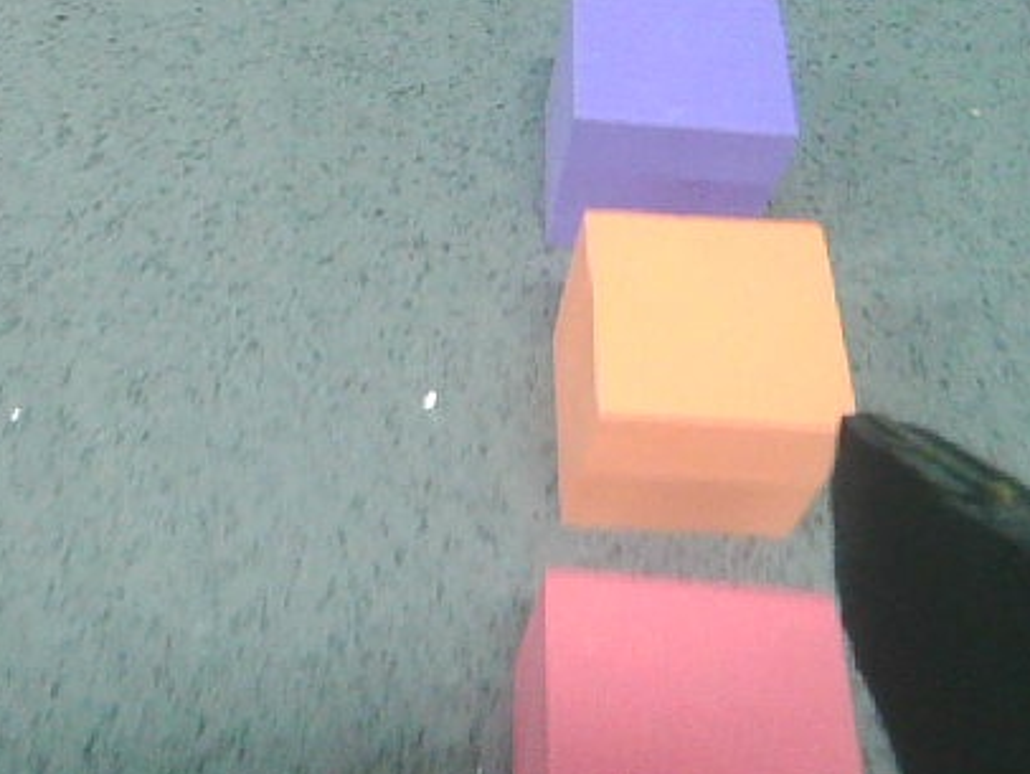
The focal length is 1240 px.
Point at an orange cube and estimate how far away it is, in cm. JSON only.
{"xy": [698, 366], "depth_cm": 28.3}
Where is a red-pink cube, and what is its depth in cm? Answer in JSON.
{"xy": [693, 724], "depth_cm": 23.6}
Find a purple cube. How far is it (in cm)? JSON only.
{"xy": [668, 105], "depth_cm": 33.7}
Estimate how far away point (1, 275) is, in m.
0.367
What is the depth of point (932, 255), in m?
0.382
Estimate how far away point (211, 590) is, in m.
0.310
